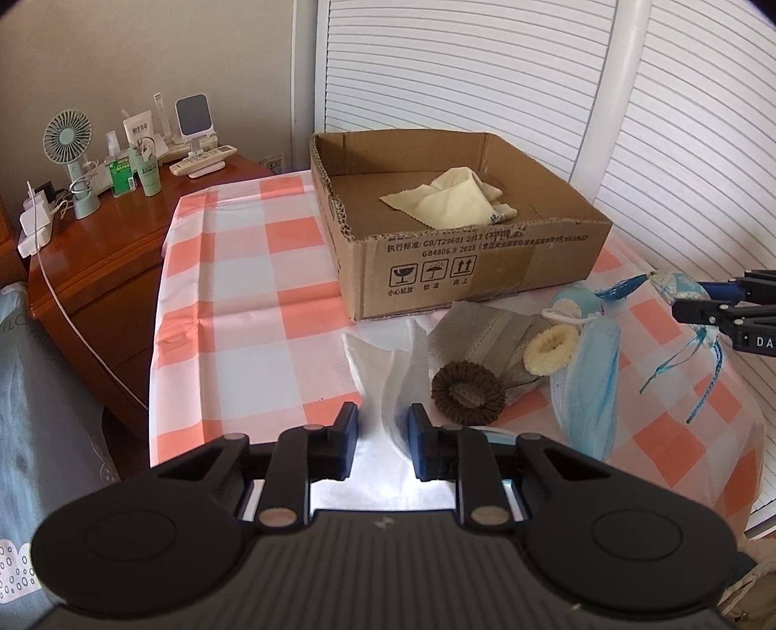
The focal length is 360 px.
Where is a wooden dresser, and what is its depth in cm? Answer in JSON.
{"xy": [101, 261], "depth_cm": 40.3}
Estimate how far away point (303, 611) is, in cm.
3.8
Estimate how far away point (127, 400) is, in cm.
55.4
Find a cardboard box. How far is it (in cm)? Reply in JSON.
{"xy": [397, 265], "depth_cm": 24.9}
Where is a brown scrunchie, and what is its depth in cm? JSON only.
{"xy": [467, 392], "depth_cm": 23.2}
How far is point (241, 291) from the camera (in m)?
0.296
